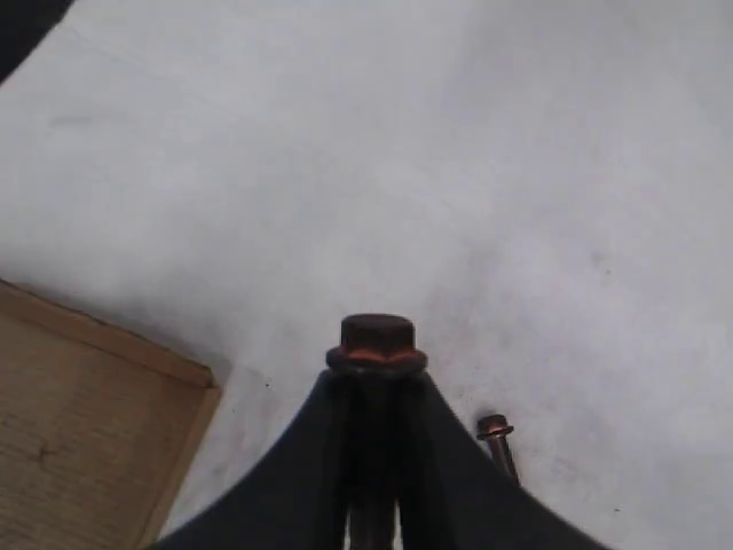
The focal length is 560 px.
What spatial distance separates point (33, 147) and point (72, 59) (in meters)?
0.06

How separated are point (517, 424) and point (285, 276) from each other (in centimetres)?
14.6

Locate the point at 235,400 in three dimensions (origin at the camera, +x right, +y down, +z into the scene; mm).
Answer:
(-67, 77, 290)

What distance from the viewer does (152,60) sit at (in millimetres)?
332

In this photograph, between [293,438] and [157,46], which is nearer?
[293,438]

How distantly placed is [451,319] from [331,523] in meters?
0.24

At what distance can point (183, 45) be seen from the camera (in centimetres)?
33.6

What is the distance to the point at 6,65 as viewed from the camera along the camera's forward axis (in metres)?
0.33

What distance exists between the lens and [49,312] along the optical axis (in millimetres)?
263

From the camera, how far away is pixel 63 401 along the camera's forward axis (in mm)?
282

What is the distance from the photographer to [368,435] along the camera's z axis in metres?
0.10

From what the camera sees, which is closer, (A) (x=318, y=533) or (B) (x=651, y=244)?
(A) (x=318, y=533)

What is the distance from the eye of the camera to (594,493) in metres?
0.29

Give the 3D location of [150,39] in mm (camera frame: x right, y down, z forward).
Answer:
(-127, -124, 335)

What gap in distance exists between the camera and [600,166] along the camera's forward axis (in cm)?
33.6

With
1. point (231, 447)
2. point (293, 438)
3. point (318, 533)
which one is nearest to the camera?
point (318, 533)

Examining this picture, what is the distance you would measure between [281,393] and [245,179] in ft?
0.39

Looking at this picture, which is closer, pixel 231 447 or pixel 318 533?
pixel 318 533

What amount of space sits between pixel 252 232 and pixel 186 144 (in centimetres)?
6.4

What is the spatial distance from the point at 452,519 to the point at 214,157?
0.28 metres

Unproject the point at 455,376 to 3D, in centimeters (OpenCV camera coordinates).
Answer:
(4.7, 6.7, 30.2)

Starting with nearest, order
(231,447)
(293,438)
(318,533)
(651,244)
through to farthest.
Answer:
(318,533) < (293,438) < (231,447) < (651,244)

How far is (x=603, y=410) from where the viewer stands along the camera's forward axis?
30.4 centimetres
